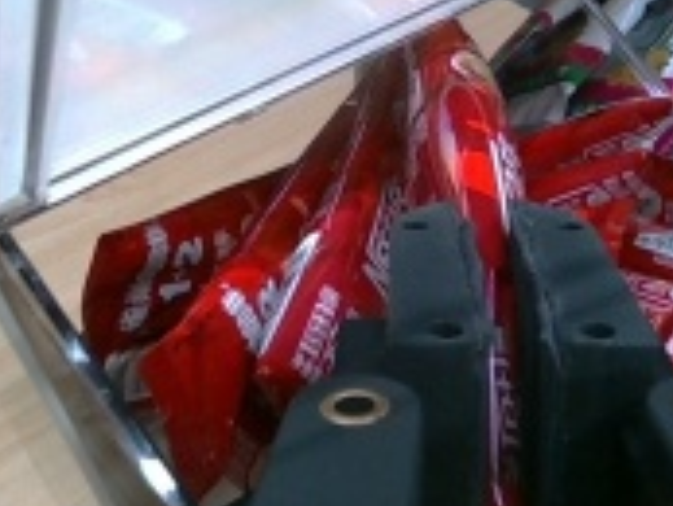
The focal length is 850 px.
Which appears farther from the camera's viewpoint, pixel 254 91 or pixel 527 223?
pixel 254 91

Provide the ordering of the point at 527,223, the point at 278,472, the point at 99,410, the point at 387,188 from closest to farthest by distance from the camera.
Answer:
the point at 278,472, the point at 527,223, the point at 99,410, the point at 387,188

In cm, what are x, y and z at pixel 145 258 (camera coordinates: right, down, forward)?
(-3.0, 0.1, 13.8)

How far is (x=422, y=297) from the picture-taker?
83 mm

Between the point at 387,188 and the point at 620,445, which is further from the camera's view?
the point at 387,188

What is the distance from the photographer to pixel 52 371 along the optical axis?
125 millimetres

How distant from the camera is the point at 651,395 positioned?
0.070 m

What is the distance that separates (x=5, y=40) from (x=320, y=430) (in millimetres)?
39

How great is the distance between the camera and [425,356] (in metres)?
0.075

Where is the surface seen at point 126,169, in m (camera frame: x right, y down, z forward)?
(-0.027, -0.011, 0.110)

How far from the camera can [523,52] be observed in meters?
0.211

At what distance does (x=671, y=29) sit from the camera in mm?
204

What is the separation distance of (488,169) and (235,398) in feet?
0.150

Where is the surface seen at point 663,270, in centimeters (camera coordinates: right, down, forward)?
(5.9, 0.3, 14.9)

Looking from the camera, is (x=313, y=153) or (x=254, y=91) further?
(x=313, y=153)

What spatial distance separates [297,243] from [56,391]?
4.2cm

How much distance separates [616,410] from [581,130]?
97 millimetres

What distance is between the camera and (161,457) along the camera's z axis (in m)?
0.114

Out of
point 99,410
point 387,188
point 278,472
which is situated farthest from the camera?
point 387,188

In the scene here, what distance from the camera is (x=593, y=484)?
7.8 cm

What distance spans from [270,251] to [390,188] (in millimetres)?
23

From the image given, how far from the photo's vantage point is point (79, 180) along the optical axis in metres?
0.107

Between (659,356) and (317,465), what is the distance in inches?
1.30
